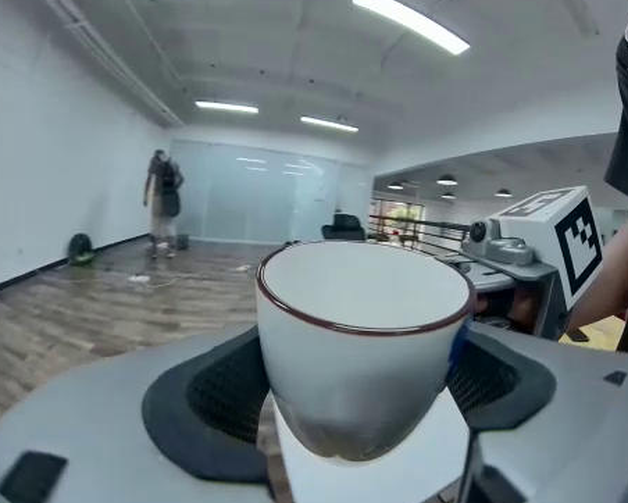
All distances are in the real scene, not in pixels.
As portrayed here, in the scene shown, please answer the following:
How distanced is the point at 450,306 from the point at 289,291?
2.01 inches

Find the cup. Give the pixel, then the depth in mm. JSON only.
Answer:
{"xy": [359, 341], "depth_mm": 52}

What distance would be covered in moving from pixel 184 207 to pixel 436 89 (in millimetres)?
5886

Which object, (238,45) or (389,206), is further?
(389,206)

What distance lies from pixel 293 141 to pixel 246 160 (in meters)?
1.241

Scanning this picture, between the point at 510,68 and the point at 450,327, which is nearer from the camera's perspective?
the point at 450,327

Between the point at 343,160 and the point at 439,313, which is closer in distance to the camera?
the point at 439,313

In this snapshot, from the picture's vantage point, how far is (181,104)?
4.033 meters

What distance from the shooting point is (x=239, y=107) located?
433.9cm

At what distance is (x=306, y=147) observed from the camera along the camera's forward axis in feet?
16.120

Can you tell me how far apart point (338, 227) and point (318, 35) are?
128.93 inches

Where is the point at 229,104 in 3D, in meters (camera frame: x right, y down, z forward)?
(-2.160, -3.379, 4.285)

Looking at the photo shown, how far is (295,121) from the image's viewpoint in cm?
473.2

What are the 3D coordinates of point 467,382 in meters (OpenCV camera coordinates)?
(0.055, 0.053, 0.061)

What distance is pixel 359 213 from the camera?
17.835ft

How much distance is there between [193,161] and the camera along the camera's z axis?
14.543 feet

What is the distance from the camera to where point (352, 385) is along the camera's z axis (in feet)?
0.194

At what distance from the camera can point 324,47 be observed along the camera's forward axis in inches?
105.22
